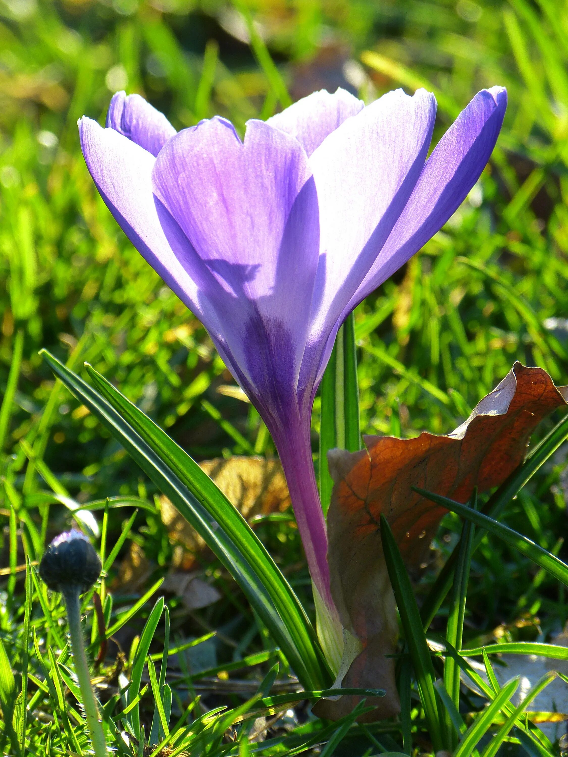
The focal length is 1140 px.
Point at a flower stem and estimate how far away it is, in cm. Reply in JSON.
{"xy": [311, 531], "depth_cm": 17.3}
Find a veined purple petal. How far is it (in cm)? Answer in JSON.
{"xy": [363, 198], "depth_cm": 15.7}
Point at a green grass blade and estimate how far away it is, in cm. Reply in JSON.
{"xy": [208, 521], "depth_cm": 17.9}
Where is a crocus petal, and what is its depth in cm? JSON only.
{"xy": [246, 240], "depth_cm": 15.4}
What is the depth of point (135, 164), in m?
0.157
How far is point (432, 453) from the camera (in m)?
0.172
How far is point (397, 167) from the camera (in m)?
0.155
